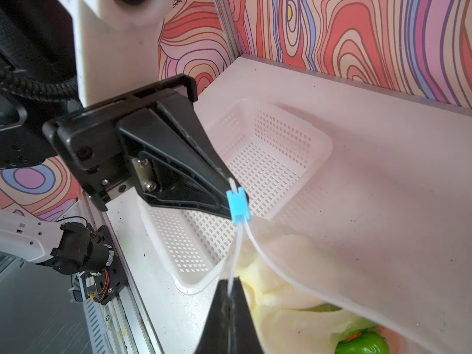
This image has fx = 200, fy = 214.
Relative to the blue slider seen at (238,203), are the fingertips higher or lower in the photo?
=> Lower.
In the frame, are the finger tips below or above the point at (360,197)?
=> Below.
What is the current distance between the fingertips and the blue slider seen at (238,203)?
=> ~38 millimeters.
